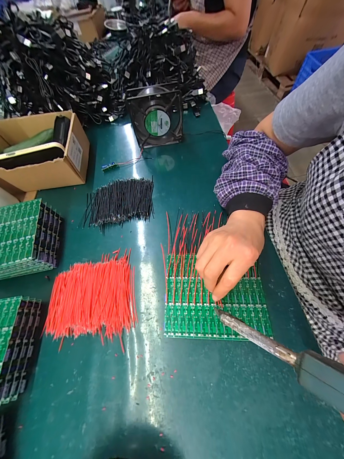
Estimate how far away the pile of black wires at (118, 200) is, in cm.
37.0
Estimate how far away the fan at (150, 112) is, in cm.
41.2
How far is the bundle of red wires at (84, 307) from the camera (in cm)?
28.3
